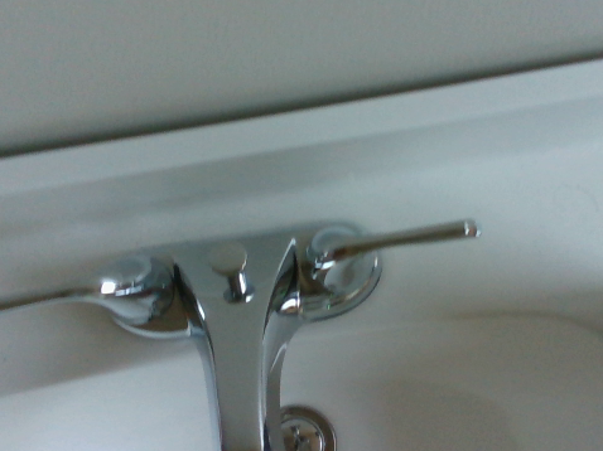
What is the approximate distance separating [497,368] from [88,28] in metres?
0.256

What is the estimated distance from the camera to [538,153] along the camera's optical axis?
401 millimetres

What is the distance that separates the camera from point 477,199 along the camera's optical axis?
401 mm

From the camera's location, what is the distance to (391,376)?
0.390 m

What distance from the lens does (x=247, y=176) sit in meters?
0.405

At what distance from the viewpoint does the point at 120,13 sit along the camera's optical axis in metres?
0.342

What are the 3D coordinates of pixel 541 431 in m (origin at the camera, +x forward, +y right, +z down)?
(0.382, 0.120, 0.103)

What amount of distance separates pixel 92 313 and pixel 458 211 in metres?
0.199

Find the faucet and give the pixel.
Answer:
(242,349)

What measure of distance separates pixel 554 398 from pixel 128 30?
0.892ft

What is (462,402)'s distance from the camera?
1.268 feet

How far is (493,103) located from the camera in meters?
0.391

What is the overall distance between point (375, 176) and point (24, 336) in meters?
0.202

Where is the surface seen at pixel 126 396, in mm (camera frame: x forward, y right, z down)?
(398, -90, 88)

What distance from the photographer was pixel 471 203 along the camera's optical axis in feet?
1.314
